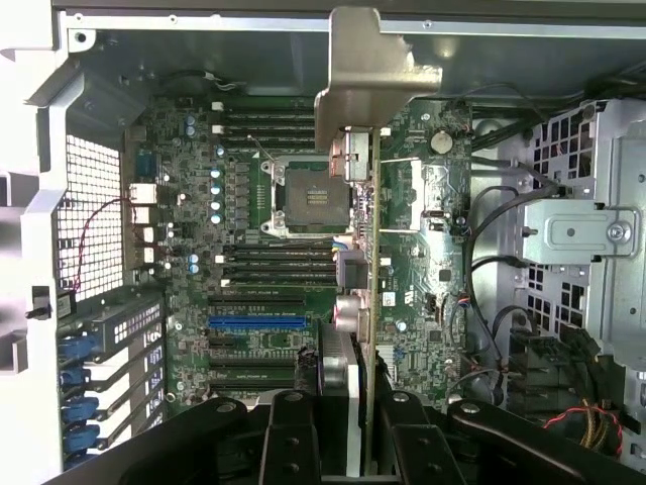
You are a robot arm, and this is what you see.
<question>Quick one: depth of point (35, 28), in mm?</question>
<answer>209 millimeters or so.</answer>
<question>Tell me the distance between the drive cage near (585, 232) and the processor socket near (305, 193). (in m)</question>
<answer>Somewhere around 0.226 meters.</answer>
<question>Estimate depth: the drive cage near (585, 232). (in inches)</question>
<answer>Somewhere near 11.5 inches.</answer>
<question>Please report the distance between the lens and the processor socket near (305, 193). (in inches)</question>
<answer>Around 14.3 inches.</answer>
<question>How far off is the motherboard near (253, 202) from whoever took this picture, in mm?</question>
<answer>The depth is 365 millimeters.</answer>
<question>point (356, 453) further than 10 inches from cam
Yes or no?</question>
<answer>No</answer>
